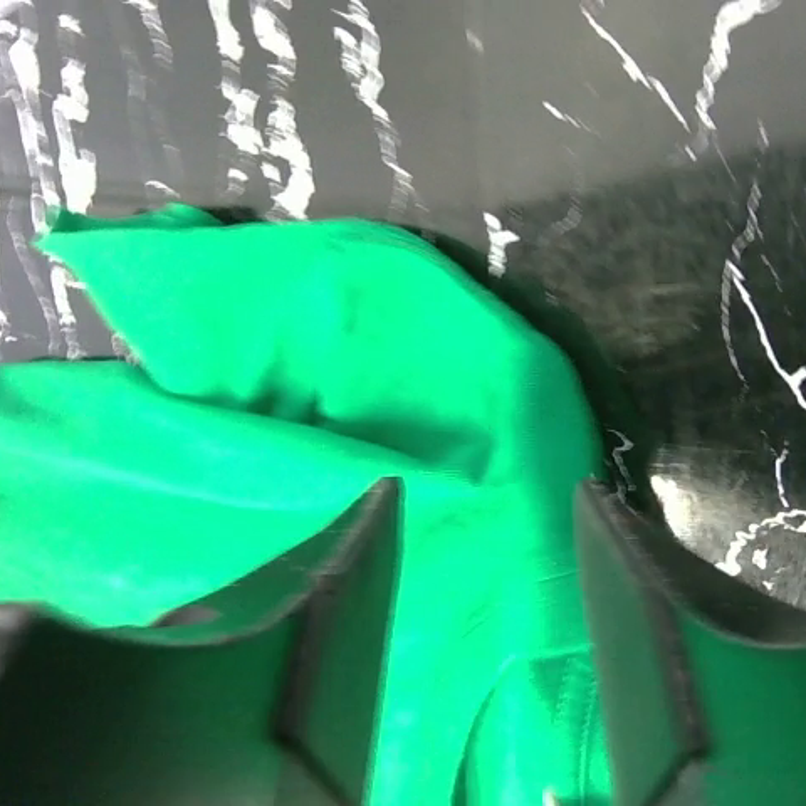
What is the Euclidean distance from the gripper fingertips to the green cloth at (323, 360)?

approximately 8.3 centimetres

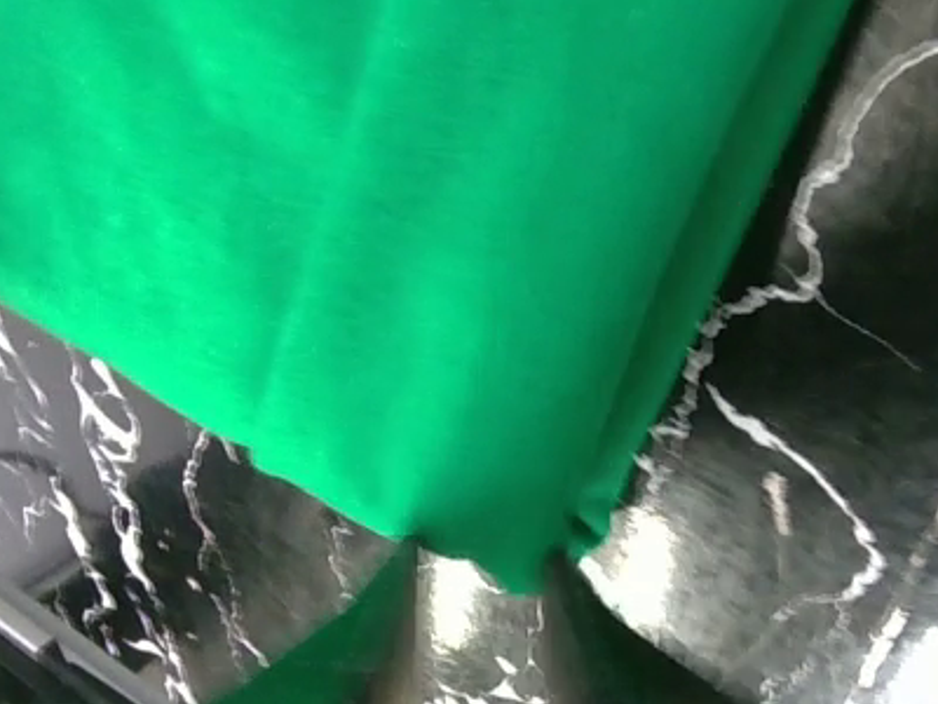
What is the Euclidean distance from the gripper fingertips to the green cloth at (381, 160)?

approximately 6.4 centimetres

